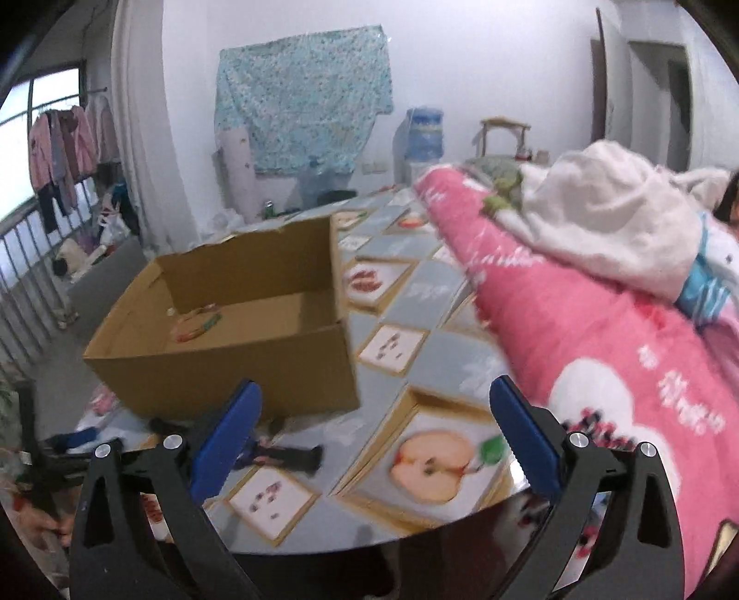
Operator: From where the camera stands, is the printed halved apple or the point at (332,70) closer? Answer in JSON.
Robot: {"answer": "printed halved apple"}
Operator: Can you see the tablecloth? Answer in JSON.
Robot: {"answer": true}
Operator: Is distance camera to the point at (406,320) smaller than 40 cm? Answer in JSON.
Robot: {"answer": true}
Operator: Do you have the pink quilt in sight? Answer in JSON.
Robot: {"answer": true}
